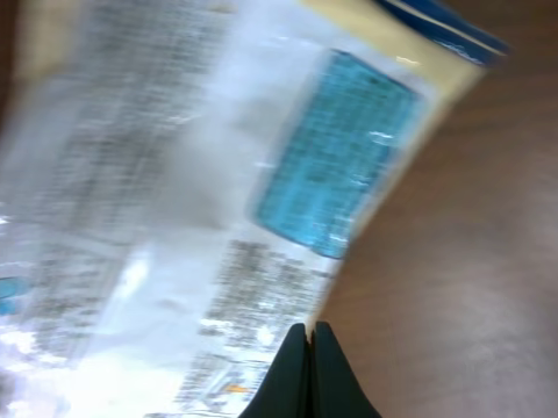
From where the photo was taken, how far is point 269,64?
14.4cm

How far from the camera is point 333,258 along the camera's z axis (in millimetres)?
166

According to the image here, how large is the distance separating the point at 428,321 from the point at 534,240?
0.201 ft

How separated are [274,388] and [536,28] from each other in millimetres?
160

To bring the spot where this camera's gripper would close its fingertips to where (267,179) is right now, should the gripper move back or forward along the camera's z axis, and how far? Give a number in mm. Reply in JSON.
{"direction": "forward", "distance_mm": 62}

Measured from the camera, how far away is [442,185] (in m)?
0.16

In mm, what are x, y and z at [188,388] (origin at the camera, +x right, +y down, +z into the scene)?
(-43, 88, 188)

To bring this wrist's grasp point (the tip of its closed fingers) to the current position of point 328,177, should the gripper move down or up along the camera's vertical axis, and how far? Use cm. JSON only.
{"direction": "up", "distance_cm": 4.7}

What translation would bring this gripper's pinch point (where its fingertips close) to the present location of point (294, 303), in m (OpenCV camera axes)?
(-0.001, 0.009, 0.078)

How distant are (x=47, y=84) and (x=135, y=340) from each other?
0.11m

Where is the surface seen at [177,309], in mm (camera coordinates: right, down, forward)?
(-45, 45, 175)

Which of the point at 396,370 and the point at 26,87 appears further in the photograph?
the point at 396,370

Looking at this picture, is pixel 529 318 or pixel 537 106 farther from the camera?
pixel 529 318

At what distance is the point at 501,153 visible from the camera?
15.1cm

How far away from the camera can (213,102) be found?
0.488 ft

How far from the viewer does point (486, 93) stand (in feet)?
0.47

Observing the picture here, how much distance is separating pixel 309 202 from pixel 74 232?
0.325 feet

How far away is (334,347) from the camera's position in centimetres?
7.9

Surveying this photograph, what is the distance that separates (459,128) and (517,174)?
0.04 meters

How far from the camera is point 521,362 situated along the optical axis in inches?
7.14

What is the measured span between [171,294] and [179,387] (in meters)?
0.05

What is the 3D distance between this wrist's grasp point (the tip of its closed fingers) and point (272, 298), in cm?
7.9

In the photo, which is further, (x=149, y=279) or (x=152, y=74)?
(x=149, y=279)

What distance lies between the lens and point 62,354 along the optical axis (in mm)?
183

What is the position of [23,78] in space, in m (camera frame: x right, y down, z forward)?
(-0.094, -0.048, 0.148)
